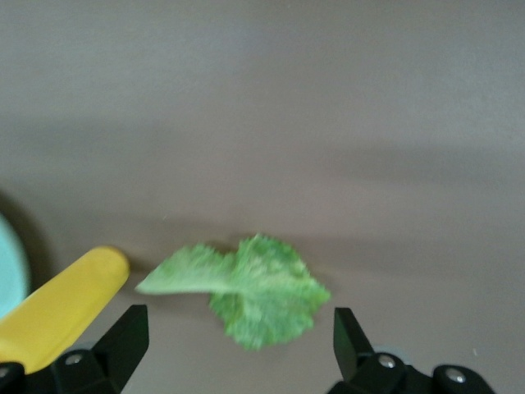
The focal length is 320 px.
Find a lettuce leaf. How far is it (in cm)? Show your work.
Position in the image: (267, 297)
Edge pixels: (180, 250), (313, 321)
Size in pixels = sqrt((313 - 180)**2 + (321 - 250)**2) = 151 px
Real size ~ 14.8 cm
Distance = focal length * real size / size in pixels = 320 * 14.8 / 151 = 31.4 cm
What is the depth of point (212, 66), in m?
0.264
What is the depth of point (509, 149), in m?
0.268
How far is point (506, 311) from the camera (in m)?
0.311
